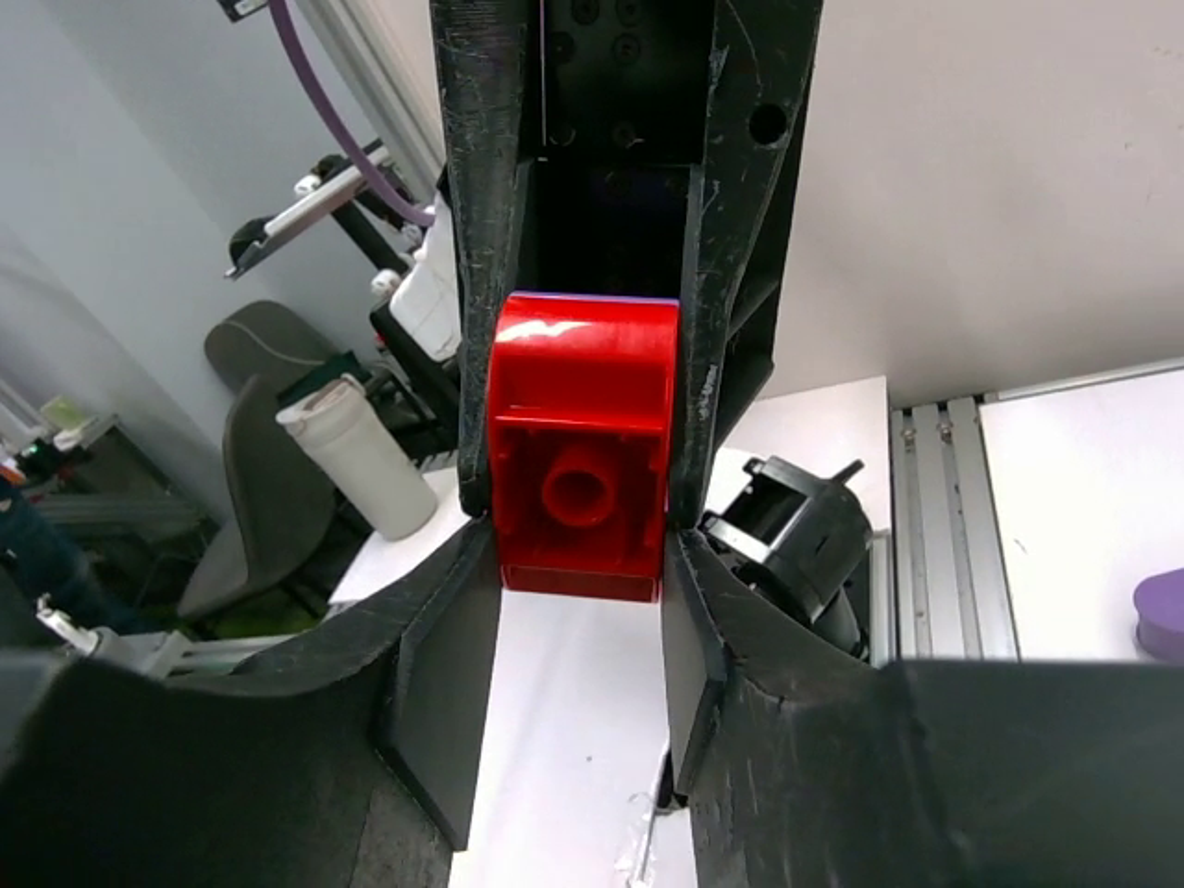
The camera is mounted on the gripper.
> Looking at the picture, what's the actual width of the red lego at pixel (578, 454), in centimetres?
In reality, the red lego at pixel (578, 454) is 3.1 centimeters wide.
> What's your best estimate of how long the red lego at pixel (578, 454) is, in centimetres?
In the real world, the longest dimension of the red lego at pixel (578, 454) is about 5.8 centimeters.
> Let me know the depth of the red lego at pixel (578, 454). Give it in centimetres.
From where the picture was taken, the red lego at pixel (578, 454) is about 12.8 centimeters away.
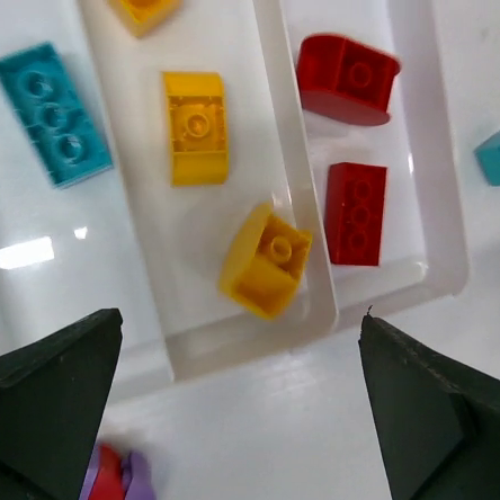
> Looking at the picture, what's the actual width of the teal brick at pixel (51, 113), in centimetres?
In reality, the teal brick at pixel (51, 113) is 2.9 centimeters wide.
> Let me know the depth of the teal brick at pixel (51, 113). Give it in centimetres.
From where the picture was taken, the teal brick at pixel (51, 113) is about 21.3 centimeters away.
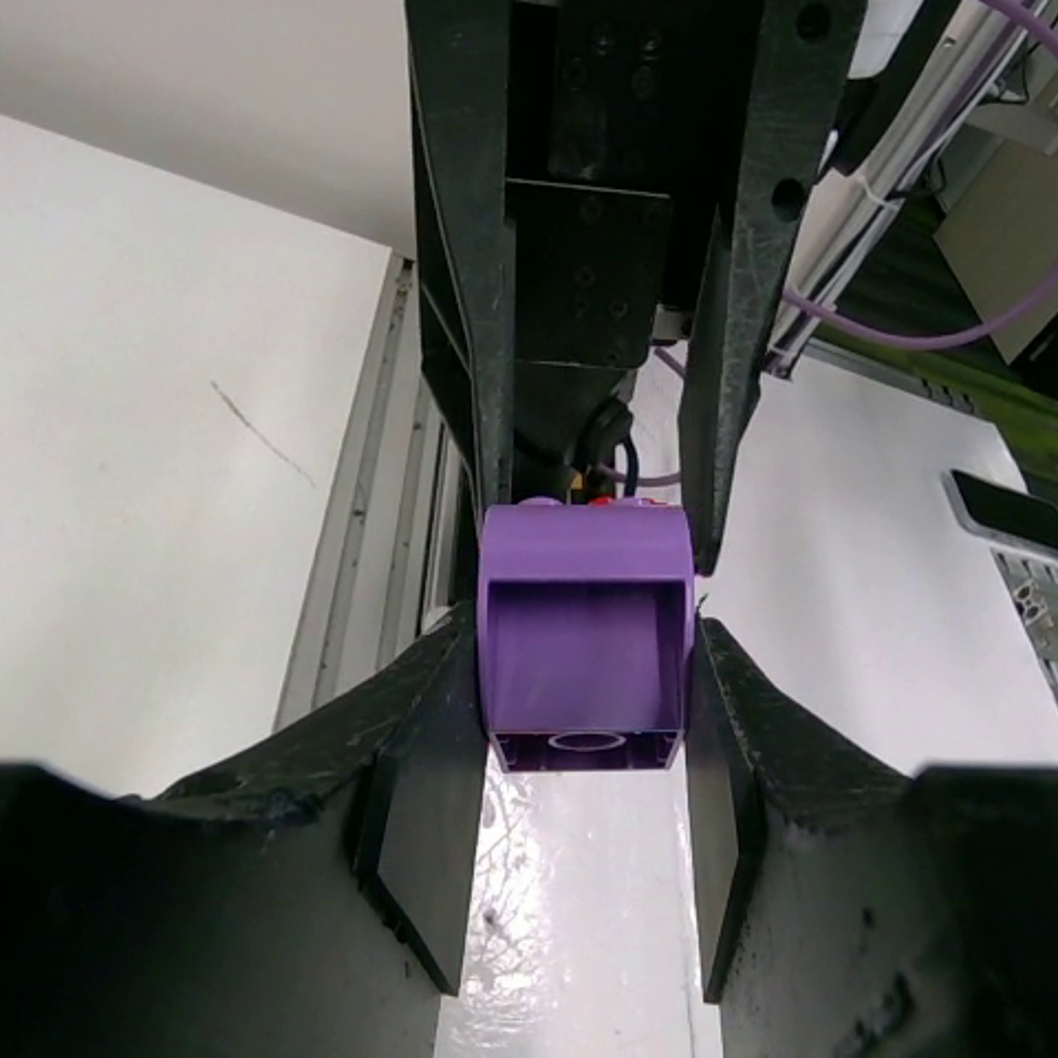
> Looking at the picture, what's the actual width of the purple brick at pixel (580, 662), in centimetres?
In reality, the purple brick at pixel (580, 662) is 3.3 centimeters wide.
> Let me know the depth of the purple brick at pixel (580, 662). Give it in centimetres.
From where the picture was taken, the purple brick at pixel (580, 662) is about 13.2 centimeters away.
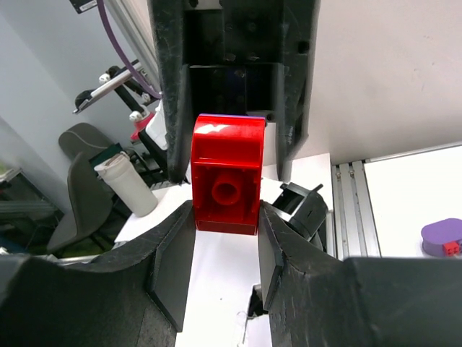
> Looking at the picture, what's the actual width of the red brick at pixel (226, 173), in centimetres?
In reality, the red brick at pixel (226, 173) is 3.1 centimeters wide.
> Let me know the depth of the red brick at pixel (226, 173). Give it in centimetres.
From where the picture was taken, the red brick at pixel (226, 173) is about 12.9 centimeters away.
